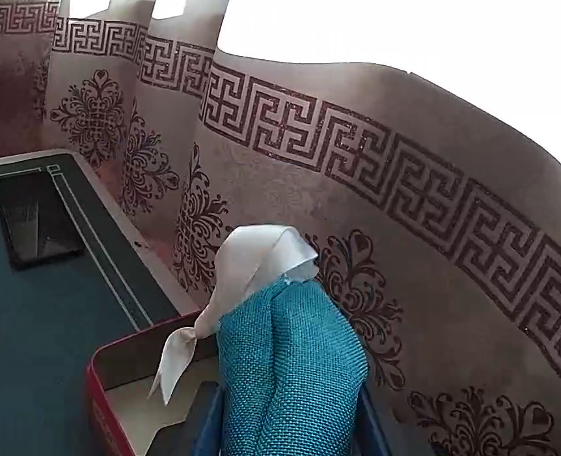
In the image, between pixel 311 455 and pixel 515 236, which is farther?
pixel 515 236

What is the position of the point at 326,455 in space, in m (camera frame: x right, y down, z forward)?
(0.013, 0.063, 0.098)

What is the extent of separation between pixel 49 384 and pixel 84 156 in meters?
0.381

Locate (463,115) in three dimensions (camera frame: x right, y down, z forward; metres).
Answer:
(0.100, -0.065, 0.199)

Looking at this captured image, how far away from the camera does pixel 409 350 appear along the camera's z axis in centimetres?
24.4

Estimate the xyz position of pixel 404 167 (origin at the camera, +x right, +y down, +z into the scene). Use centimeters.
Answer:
(7.4, -3.8, 23.1)

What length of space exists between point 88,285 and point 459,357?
0.313 meters

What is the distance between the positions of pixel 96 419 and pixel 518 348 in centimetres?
25.6

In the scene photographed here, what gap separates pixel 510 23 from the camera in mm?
171

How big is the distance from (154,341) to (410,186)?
198 millimetres

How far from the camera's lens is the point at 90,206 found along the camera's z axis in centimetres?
43.4

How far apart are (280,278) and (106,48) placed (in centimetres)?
45.7

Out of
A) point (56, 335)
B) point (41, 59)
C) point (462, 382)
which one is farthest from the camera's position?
point (41, 59)

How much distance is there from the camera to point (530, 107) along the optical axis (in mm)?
172

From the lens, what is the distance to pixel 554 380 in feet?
0.509

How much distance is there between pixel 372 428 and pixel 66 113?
22.07 inches

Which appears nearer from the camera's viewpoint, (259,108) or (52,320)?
(259,108)

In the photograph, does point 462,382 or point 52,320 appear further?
point 52,320

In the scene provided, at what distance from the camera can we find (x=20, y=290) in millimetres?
300

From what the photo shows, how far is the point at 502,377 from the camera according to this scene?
0.187 m

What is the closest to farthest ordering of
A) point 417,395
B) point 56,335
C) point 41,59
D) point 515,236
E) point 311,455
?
point 311,455
point 515,236
point 417,395
point 56,335
point 41,59

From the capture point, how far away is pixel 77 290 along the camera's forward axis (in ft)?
1.077

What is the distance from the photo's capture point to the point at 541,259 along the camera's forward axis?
169 millimetres
